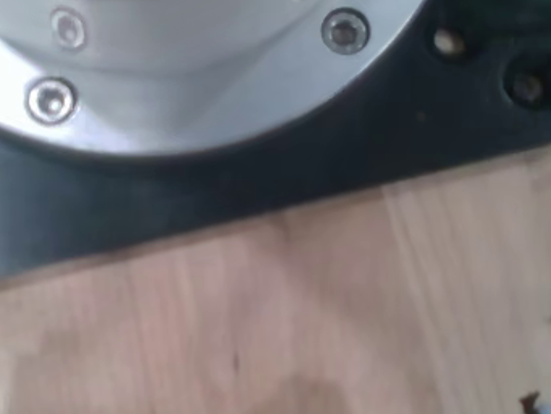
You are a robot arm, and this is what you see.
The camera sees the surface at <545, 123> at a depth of 19 centimetres.
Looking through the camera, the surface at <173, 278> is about 19 centimetres away.
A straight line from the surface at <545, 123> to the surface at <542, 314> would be 4 centimetres long.
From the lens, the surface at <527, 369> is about 19 centimetres away.
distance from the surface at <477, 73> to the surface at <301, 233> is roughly 5 centimetres
